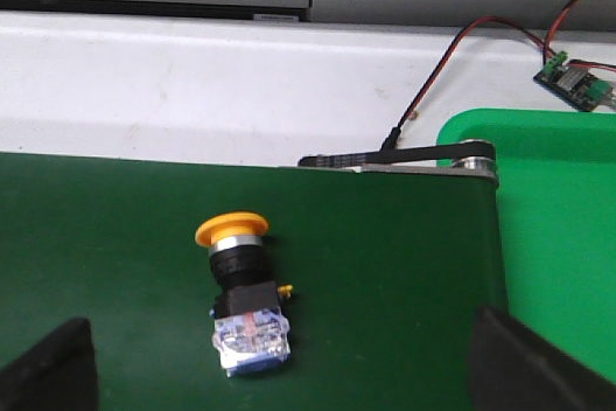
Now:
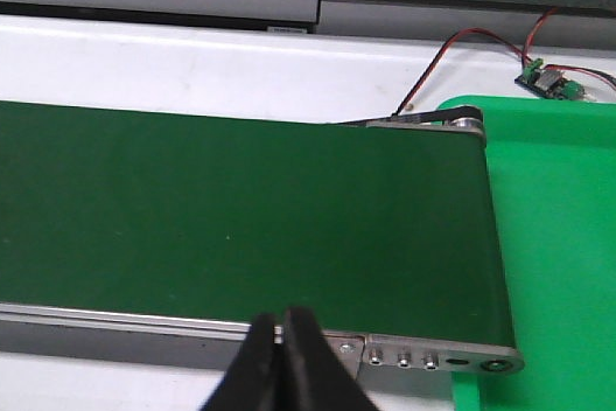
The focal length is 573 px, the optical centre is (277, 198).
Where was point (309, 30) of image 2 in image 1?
[301, 18]
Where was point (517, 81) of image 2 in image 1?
[536, 79]
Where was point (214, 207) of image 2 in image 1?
[189, 281]
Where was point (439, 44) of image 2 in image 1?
[450, 34]
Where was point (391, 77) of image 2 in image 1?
[393, 77]
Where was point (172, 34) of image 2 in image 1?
[145, 28]
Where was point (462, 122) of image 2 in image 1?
[471, 162]
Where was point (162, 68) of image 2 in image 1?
[136, 73]
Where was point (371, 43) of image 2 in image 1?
[371, 33]
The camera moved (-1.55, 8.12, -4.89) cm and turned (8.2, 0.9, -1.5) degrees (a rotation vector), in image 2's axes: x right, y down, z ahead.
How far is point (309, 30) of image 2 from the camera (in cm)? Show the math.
Match in image 1: (301, 18)
Lens distortion: small
Corrected for the turn = (301, 18) rotated by (-8.2, -0.9, 1.5) degrees = (295, 105)
Parallax in y = 105 - 30 = 75 px
Pixels from centre = 105 - 198 = -93 px
Depth = (focal length × move down - pixels from centre × move ahead) / parallax = (573 × 8.12 - (-93) × (-4.89)) / 75 = (4652.76 - 454.77) / 75 = 4197.99 / 75 = 56.0 cm
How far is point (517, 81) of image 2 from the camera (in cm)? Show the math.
Match in image 1: (536, 79)
Lens distortion: small
Corrected for the turn = (536, 79) rotated by (-8.2, -0.9, 1.5) degrees = (523, 170)
Parallax in y = 170 - 81 = 89 px
Pixels from centre = 170 - 198 = -28 px
Depth = (focal length × move down - pixels from centre × move ahead) / parallax = (573 × 8.12 - (-28) × (-4.89)) / 89 = (4652.76 - 136.92) / 89 = 4515.84 / 89 = 50.7 cm
